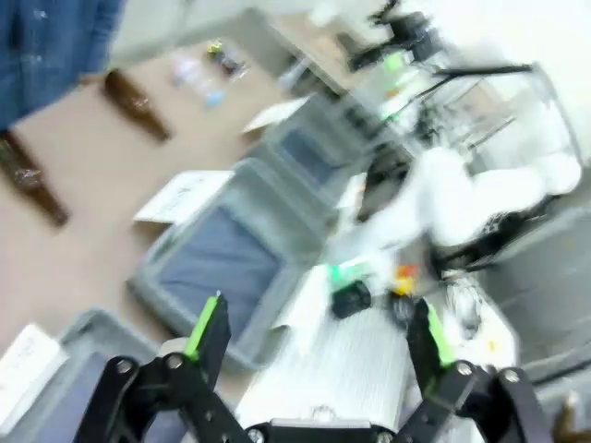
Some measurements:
### Can you tell how far the spot at pixel (40, 206) is from the camera (feet)? Just the number.
1.2

### Can you tell how far the spot at pixel (498, 279) is from the camera (feet)? Just the number.
8.5

### Can you tell how far the spot at pixel (475, 134) is from the camera (feet)? Just the number.
7.0

### Can you tell how far the spot at pixel (150, 212) is from the camera (feet)? Just the number.
1.4

